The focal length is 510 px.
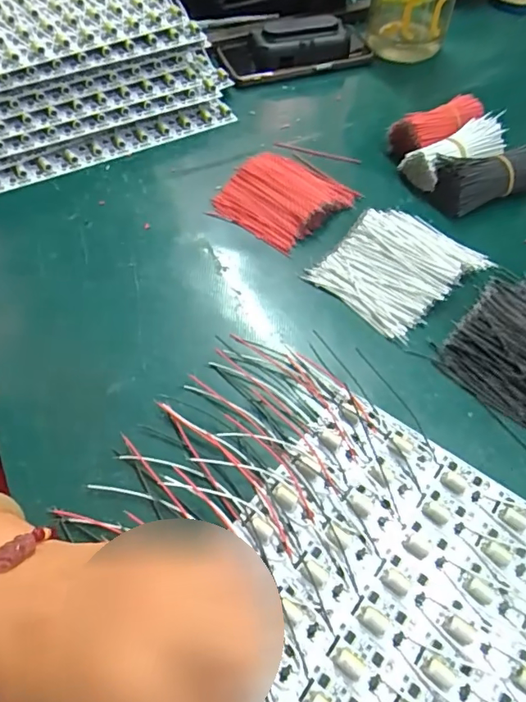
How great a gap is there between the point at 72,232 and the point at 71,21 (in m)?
0.217

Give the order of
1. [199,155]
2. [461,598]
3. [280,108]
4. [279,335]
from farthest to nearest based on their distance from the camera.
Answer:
1. [280,108]
2. [199,155]
3. [279,335]
4. [461,598]

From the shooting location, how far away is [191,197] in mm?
435

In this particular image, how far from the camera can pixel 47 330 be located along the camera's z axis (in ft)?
1.166

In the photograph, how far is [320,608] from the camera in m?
0.257

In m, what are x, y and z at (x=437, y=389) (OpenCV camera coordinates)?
(0.114, 0.025, 0.335)

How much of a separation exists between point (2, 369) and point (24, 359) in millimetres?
14

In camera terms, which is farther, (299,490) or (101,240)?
(101,240)

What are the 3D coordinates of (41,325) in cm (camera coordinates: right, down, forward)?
(-15.5, -1.8, 35.9)

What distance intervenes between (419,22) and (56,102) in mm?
389

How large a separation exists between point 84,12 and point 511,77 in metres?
0.444

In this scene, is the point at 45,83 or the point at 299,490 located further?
the point at 45,83

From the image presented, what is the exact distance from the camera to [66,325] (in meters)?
0.359

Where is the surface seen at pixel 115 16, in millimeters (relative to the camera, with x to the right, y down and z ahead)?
(-138, -312, 480)

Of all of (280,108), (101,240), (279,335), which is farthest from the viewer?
(280,108)

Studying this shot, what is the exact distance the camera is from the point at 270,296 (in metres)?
0.379

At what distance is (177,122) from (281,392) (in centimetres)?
30.8

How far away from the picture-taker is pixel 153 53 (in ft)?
1.550

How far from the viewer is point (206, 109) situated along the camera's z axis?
19.63 inches

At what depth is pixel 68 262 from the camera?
39.3cm

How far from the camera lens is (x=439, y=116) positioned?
0.462 meters

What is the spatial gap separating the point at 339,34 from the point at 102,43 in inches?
9.64

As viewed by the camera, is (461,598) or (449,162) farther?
(449,162)
